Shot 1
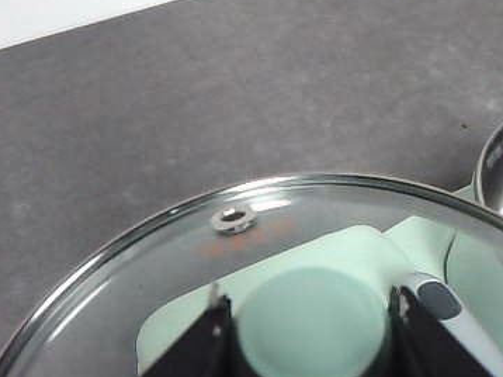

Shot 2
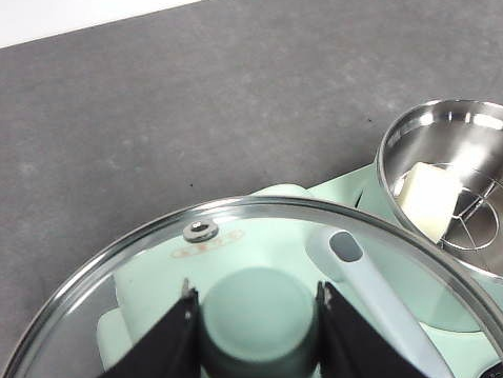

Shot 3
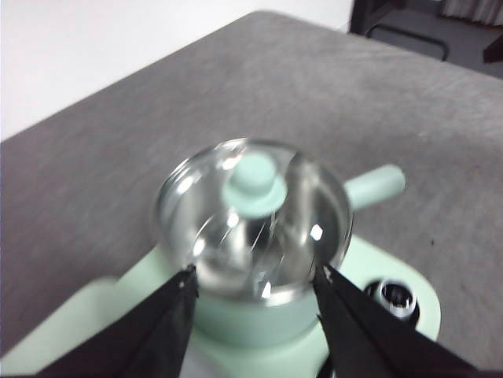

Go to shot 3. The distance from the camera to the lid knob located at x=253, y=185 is 26.1 cm.
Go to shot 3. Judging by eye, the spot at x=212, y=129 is 59.1 cm from the camera.
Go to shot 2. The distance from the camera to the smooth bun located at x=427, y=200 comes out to 34.4 cm.
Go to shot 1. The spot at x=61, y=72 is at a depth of 60.9 cm.
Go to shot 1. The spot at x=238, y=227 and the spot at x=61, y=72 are 47.4 cm apart.
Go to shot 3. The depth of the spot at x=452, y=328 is 37.0 cm.
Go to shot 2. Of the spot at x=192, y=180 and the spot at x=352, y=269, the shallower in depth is the spot at x=352, y=269.
